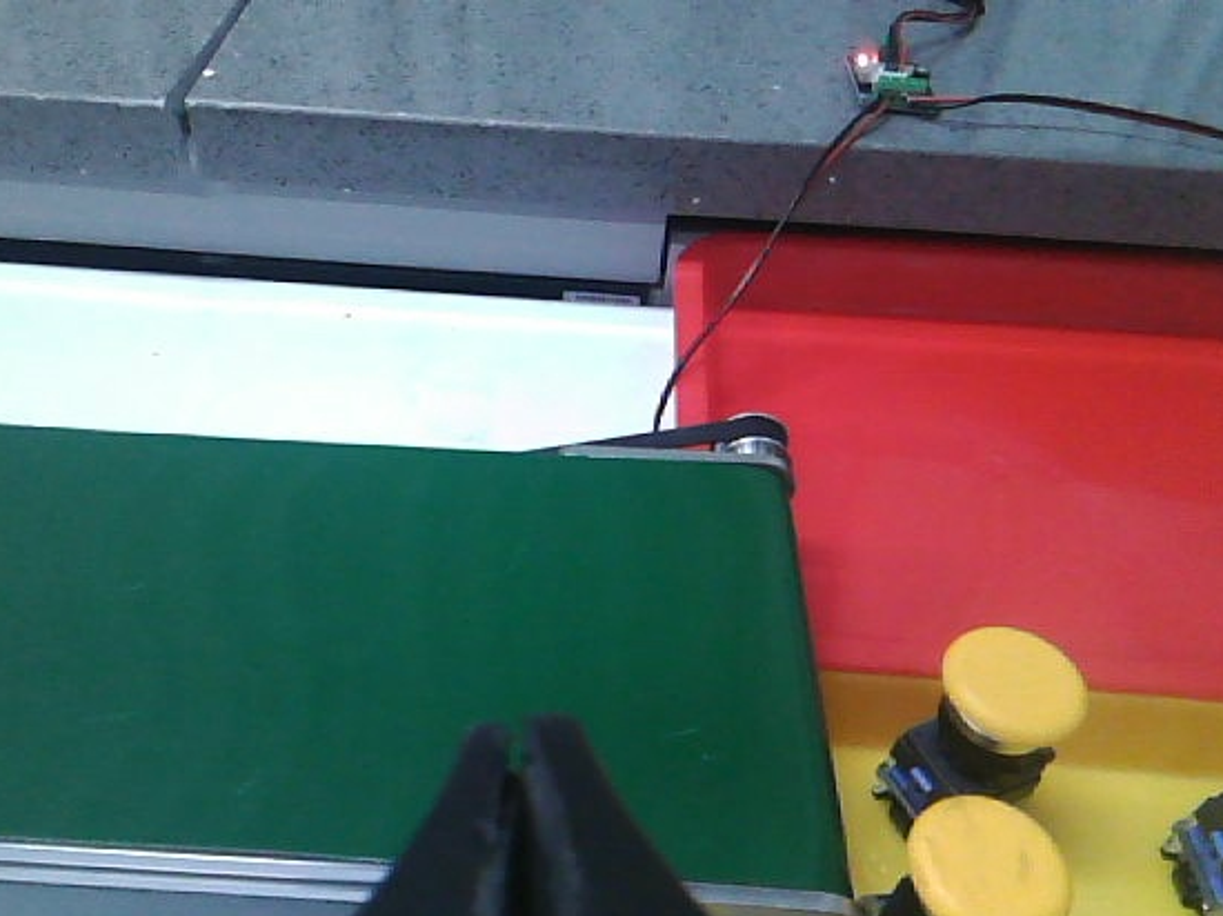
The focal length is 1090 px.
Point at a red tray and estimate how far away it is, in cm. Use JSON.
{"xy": [1008, 412], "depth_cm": 48.8}
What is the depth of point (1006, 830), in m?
0.271
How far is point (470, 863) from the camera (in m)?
0.084
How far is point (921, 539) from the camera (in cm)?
43.4
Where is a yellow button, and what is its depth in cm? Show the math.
Pixel: (990, 872)
Opposite edges: (914, 886), (1062, 857)
Apparent size = √((1062 − 914)² + (886 − 857)²) = 151 px
True size ≈ 3.7 cm
Depth = focal length × true size / apparent size = 1090 × 3.7 / 151 = 26.7 cm
